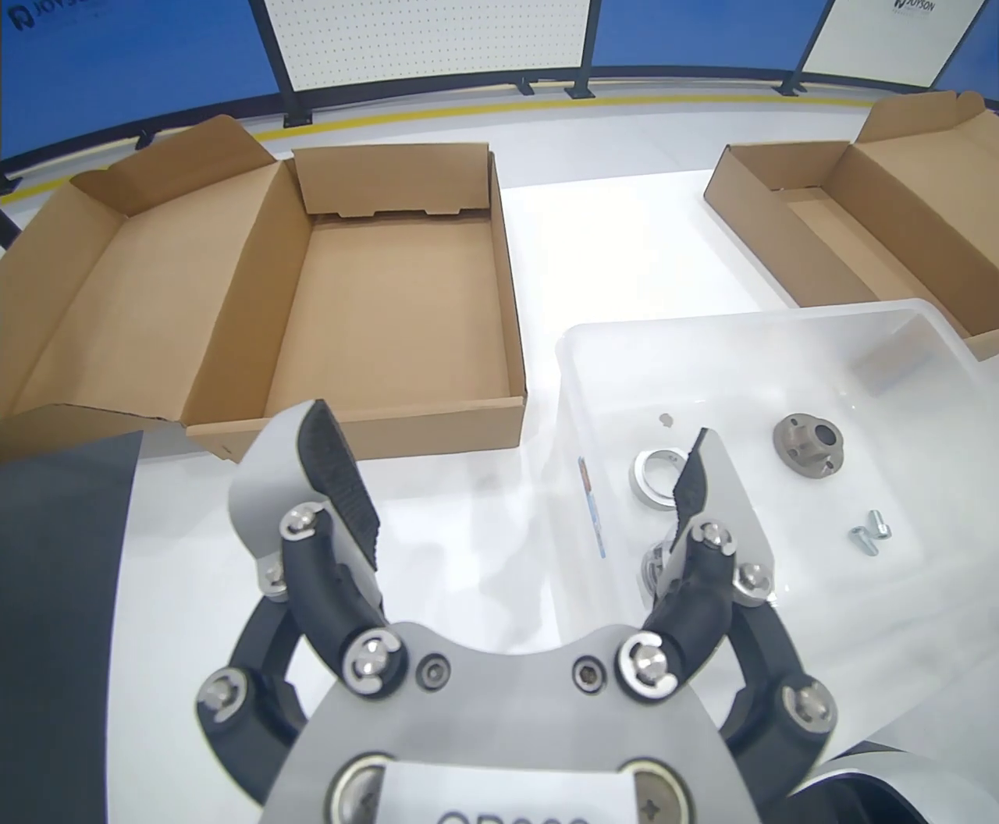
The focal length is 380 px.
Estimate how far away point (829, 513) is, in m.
0.27
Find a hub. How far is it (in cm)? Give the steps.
Pixel: (802, 442)
Edges: (800, 475), (816, 417)
Size in pixels = √((816 − 800)² + (475 − 417)²) = 60 px
Physical size ≈ 4.6 cm
Depth = focal length × physical size / size in pixels = 380 × 4.6 / 60 = 29.1 cm
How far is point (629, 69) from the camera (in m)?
1.54
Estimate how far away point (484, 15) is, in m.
1.28
